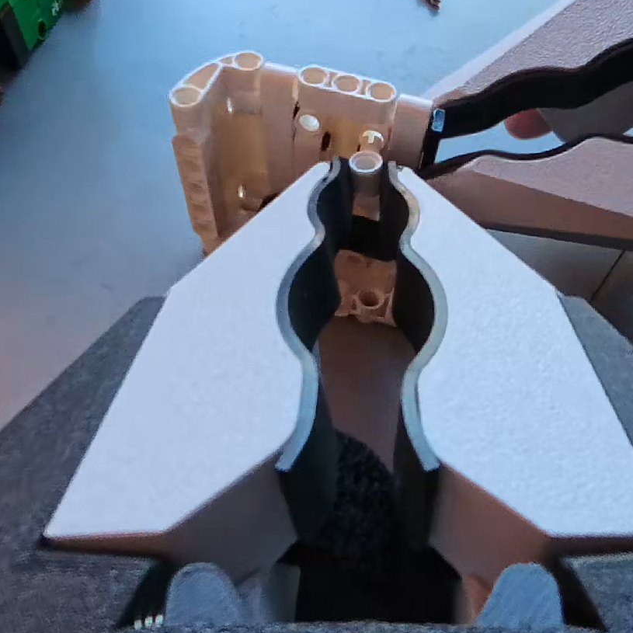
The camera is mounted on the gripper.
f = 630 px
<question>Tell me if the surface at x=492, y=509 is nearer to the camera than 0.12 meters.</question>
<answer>yes</answer>
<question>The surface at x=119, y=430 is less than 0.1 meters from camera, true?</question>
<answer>yes</answer>
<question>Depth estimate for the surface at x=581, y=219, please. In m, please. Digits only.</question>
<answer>0.129</answer>
